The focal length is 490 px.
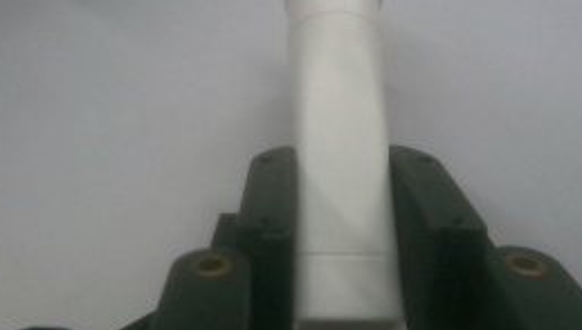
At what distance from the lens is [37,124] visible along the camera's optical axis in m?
0.149

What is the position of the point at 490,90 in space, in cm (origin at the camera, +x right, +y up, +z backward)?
(5.8, 2.2, -14.1)

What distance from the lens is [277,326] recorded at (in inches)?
2.81

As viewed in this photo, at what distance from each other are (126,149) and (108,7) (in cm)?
6.7

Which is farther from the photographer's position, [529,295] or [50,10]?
[50,10]

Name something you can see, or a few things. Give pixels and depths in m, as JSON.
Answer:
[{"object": "white plastic tube", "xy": [338, 126], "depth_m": 0.085}]

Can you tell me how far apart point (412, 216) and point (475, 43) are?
0.098 m

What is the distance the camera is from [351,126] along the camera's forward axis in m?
0.085

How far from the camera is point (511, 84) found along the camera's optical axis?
0.142 m

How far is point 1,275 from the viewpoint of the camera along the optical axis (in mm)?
123

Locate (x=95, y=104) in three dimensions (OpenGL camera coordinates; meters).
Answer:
(-0.060, 0.019, -0.152)

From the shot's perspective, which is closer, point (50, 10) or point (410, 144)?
point (410, 144)

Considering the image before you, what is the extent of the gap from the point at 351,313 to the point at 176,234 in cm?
6.4

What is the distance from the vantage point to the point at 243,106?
0.146 metres

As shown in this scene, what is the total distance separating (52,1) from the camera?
183mm

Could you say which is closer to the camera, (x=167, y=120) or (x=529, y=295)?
(x=529, y=295)

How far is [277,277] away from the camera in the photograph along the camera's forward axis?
0.229 ft

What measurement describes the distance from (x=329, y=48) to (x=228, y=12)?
0.293ft
